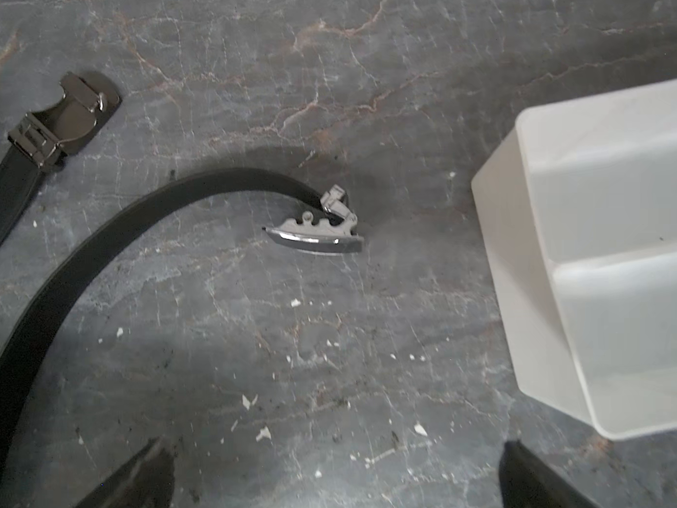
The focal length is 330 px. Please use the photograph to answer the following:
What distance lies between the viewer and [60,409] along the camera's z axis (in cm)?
24.5

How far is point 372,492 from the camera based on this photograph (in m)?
0.220

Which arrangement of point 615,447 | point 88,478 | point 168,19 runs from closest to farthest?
point 615,447 → point 88,478 → point 168,19

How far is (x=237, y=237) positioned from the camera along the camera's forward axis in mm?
258

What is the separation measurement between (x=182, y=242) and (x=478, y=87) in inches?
10.29

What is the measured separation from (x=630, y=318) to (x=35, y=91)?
0.503 m

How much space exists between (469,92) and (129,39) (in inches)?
11.50

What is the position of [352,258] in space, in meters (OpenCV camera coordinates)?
(0.010, 0.004, 0.249)

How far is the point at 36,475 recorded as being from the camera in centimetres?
23.8

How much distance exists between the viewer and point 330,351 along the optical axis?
238mm

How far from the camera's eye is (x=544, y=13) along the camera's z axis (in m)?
0.273

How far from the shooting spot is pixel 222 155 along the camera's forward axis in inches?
10.68

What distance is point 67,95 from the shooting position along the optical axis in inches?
11.17

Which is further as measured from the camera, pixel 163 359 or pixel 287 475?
pixel 163 359

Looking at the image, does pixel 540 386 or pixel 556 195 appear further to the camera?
pixel 556 195

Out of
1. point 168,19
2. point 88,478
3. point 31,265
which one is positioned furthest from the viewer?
point 168,19

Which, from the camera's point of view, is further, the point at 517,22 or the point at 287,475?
the point at 517,22

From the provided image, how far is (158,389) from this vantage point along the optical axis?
9.55 inches

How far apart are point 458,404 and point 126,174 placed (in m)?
0.306

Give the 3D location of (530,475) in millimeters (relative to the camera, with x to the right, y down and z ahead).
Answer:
(49, 52, 80)

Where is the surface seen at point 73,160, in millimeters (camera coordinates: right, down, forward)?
(-219, -71, 280)

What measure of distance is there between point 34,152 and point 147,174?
0.083 m

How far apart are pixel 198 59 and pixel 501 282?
0.968 ft
